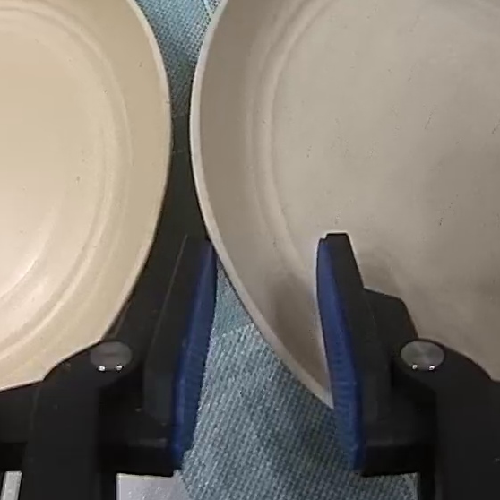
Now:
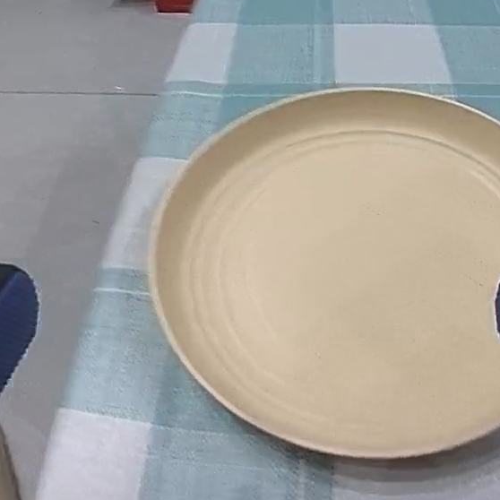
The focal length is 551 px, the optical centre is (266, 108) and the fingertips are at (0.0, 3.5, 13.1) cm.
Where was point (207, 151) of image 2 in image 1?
out of view
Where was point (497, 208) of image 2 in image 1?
[68, 47]
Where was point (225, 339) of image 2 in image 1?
out of view
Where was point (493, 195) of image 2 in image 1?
[60, 35]
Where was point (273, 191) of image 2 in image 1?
out of view
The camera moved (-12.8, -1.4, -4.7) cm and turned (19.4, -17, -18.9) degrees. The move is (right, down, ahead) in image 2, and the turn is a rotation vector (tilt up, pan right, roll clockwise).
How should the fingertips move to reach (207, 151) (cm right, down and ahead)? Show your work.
Match in image 1: out of view, so can't triangulate
Depth by eye ≈ 26.6 cm
Right of the camera = (x - centre x) × depth / focal length = (207 - 266) × 26.6 / 551 = -2.8 cm
Down from the camera = (y - centre y) × depth / focal length = (151 - 108) × 26.6 / 551 = 2.1 cm
Offset = (right, down, depth) - fingertips = (-2.8, 2.1, 26.6) - (0.0, 3.5, 13.1) = (-2.8, -1.4, 13.5) cm
Would the fingertips close on that exact spot? no
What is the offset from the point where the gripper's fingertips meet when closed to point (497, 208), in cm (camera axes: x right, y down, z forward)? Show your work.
Match in image 1: (68, 47)
Lens distortion: too large to triangulate
Depth by eye ≈ 25.1 cm
Right of the camera ≈ 11.4 cm
Down from the camera ≈ 4.9 cm
Offset = (right, down, depth) - fingertips = (11.4, 4.9, 25.1) - (0.0, 3.5, 13.1) = (11.4, 1.4, 12.0) cm
Would the fingertips close on that exact spot? no
